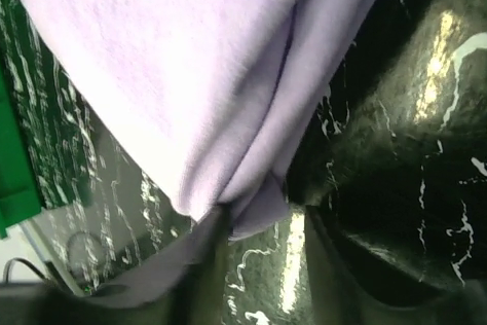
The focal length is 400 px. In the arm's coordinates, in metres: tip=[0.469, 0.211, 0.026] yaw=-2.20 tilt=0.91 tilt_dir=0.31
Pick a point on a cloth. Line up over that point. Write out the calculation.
Cloth: at (200, 26)
Where the gripper would land: (265, 212)
Offset right in the image ≈ -0.003 m
Offset up in the image ≈ 0.067 m
Image right, in the arm's axes = (cos(yaw), sin(yaw)) = (cos(-2.20), sin(-2.20)) = (-0.589, -0.808)
Image up, in the arm's axes = (-sin(yaw), cos(yaw)) = (0.808, -0.589)
Move = offset right × image right + offset up × image up = -0.003 × (-0.589, -0.808) + 0.067 × (0.808, -0.589) = (0.056, -0.037) m
Target = tip + move = (0.469, 0.211) + (0.056, -0.037) = (0.525, 0.174) m
Length of the move = √(0.056² + (-0.037)²) = 0.067 m
Lined up before moving (within 0.02 m)? 0.067 ≥ 0.02, so no
